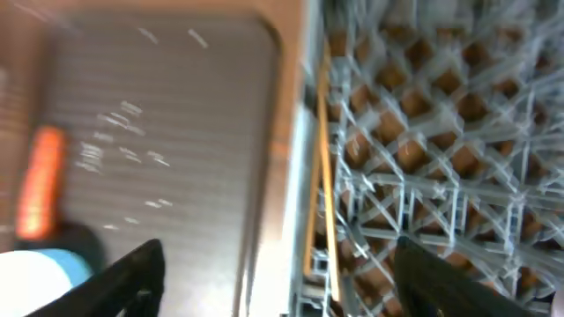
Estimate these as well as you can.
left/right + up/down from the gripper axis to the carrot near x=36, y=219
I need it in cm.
It's 28.6 cm left and 13.4 cm down.

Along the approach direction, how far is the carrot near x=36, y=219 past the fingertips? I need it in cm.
It's 19.8 cm.

